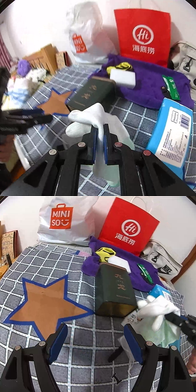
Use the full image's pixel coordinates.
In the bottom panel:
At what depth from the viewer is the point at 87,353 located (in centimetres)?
14.5

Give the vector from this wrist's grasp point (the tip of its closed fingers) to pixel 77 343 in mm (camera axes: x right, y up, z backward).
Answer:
(-34, -46, -23)

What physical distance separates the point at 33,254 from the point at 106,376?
397 millimetres

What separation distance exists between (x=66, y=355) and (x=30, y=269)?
0.24m

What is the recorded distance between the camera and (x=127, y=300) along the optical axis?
0.17m

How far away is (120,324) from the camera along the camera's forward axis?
0.675ft

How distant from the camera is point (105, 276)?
193 millimetres

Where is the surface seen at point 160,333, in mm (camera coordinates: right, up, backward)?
(139, -83, -155)

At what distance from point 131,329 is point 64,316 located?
13.2cm

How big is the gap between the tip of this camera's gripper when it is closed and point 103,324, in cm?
7.1

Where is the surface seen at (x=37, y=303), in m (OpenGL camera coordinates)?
(-0.130, -0.018, -0.166)

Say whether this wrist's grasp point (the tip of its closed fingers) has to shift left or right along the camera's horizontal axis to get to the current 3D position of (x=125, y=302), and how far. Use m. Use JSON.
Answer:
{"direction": "right", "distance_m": 0.054}

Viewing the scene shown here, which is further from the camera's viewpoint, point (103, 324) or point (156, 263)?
point (156, 263)

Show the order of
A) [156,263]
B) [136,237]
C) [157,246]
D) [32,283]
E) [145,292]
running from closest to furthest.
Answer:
[32,283]
[145,292]
[136,237]
[157,246]
[156,263]

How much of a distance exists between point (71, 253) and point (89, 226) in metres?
0.13

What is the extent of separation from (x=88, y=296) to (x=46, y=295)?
9.9 cm

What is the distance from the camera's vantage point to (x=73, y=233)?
288 millimetres

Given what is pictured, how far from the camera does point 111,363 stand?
14.4 centimetres

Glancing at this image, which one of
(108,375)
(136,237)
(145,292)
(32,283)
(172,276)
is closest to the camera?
(108,375)

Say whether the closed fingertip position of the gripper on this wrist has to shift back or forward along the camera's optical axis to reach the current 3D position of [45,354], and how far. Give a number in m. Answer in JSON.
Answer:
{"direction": "back", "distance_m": 0.072}

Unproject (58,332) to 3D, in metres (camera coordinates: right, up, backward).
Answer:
(-0.042, -0.040, -0.086)

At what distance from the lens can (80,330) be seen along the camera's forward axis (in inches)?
6.64

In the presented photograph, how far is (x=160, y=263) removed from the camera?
41.9 cm

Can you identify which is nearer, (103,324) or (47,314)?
(47,314)

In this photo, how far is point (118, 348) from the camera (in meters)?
0.16

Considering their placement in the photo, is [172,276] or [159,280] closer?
[159,280]

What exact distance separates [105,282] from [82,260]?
162mm
